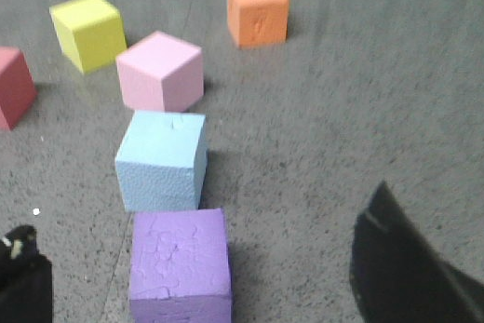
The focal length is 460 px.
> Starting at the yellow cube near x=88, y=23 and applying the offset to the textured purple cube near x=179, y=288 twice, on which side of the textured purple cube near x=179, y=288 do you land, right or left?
right
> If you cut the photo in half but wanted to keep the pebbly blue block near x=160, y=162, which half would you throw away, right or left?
right
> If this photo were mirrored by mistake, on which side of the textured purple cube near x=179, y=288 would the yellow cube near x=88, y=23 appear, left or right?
right
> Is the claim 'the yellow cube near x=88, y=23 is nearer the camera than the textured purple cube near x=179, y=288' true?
no
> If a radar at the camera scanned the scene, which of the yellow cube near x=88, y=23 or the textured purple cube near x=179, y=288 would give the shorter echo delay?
the textured purple cube
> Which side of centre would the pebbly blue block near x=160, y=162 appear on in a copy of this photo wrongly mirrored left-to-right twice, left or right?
left
